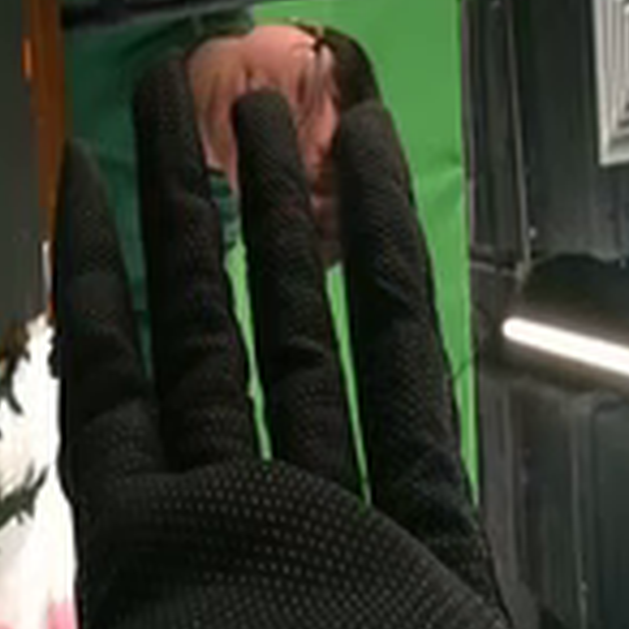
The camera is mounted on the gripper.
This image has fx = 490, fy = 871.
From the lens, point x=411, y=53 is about 59.6 inches away.
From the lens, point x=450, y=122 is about 60.6 inches away.
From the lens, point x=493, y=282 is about 105.0 inches away.
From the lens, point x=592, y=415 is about 86.6 inches away.
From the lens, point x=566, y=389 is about 91.5 inches away.
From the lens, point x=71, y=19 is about 20.2 inches away.
